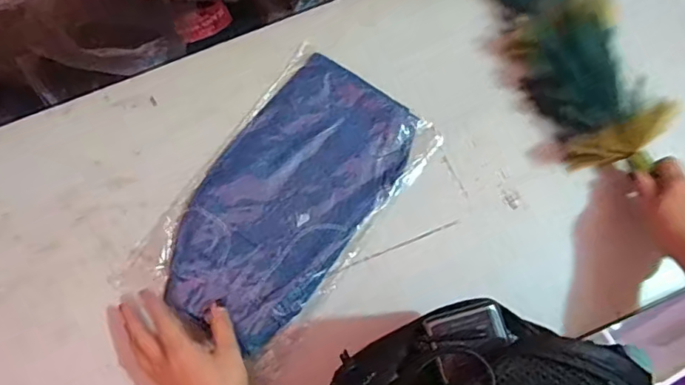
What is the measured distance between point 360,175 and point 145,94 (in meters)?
0.259

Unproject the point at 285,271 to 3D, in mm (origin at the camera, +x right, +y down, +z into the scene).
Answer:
(-57, 80, 553)

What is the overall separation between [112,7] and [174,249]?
609 mm

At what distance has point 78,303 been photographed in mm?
553

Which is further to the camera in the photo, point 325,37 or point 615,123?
point 325,37

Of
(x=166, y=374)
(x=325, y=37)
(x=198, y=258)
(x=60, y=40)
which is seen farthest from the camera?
(x=60, y=40)

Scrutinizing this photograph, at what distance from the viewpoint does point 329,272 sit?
55.6cm

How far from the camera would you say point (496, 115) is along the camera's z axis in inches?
23.63

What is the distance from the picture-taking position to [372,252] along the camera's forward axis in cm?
56.8

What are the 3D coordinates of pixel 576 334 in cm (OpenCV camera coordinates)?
(23.5, 14.2, 54.9)

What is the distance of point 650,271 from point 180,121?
512 mm

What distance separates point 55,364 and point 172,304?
12.7cm

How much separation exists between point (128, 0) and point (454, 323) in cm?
86.2

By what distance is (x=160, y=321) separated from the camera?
0.495 meters

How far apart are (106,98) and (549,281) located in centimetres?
51.8

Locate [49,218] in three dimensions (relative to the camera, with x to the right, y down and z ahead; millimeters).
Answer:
(-309, 27, 577)

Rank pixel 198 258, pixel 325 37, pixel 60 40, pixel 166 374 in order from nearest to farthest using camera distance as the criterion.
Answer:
pixel 166 374, pixel 198 258, pixel 325 37, pixel 60 40

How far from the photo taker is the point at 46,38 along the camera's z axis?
982 millimetres

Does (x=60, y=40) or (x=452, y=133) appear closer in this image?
(x=452, y=133)

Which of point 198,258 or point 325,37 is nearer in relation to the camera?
point 198,258

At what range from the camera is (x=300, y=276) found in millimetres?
553

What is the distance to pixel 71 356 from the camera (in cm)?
54.2

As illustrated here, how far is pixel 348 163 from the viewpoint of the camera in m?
0.583
